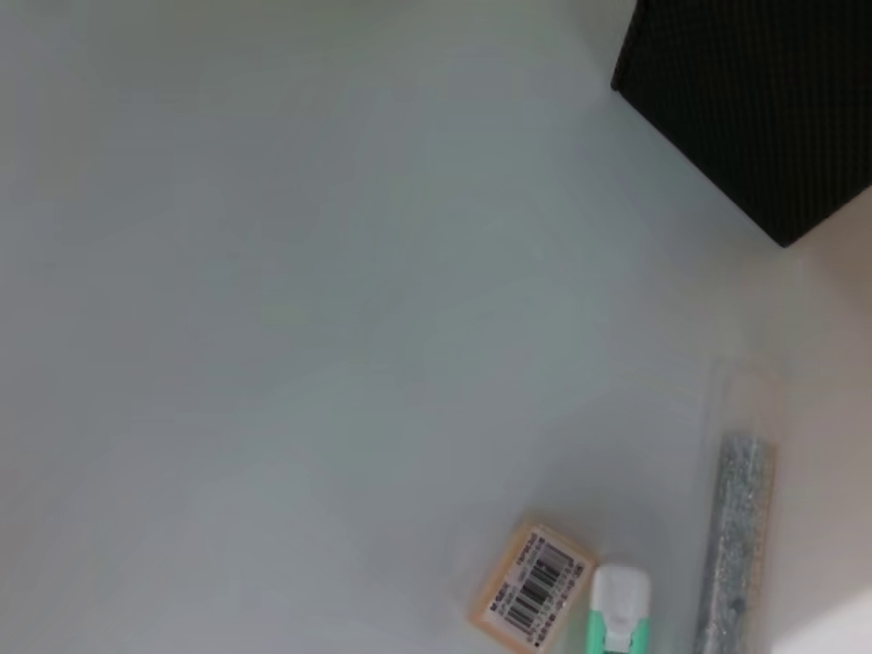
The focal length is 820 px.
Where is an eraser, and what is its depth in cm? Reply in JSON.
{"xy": [534, 597], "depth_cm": 21.1}
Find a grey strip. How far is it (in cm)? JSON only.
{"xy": [736, 547], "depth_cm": 21.9}
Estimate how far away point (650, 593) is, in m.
0.216
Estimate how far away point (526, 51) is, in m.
0.254
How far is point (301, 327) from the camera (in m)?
0.241
